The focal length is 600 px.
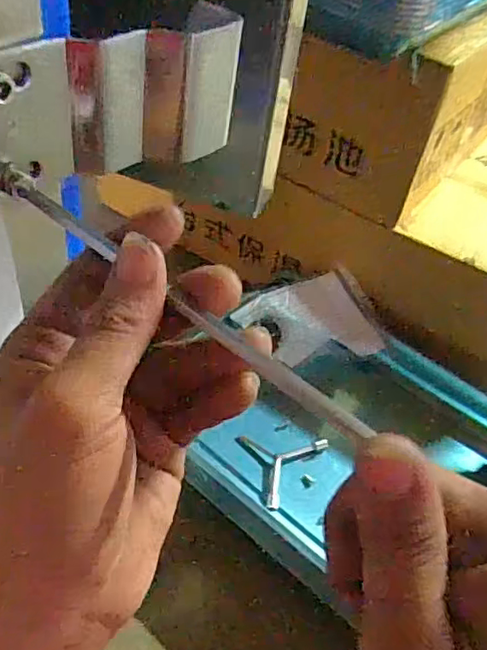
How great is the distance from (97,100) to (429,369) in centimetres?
74.7

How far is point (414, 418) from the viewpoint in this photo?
2.970 feet

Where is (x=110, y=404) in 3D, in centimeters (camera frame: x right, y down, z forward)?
(-4.0, 2.4, 17.9)

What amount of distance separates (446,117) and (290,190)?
0.831 ft

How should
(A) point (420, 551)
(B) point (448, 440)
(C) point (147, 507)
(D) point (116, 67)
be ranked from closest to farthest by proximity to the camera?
1. (A) point (420, 551)
2. (C) point (147, 507)
3. (D) point (116, 67)
4. (B) point (448, 440)

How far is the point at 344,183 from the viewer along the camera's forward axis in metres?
0.898

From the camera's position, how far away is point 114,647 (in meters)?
0.640

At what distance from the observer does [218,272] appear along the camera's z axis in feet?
0.658

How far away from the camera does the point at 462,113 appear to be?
2.762 feet

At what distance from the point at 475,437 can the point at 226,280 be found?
2.444ft

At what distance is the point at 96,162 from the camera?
0.843ft

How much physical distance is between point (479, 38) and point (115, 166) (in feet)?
2.152

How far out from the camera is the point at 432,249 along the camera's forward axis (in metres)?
0.891

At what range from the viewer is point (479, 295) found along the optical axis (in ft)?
2.902

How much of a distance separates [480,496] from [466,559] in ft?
0.058

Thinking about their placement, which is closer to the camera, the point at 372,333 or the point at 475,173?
the point at 372,333

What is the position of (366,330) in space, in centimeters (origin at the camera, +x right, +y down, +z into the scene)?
(18.8, 0.9, 93.5)

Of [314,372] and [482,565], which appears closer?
[482,565]

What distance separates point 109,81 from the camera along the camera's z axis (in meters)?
0.236

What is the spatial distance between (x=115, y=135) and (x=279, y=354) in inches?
26.77

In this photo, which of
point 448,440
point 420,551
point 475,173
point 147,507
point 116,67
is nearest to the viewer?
point 420,551

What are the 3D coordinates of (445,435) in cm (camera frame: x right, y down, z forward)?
(29.1, 16.0, 87.9)
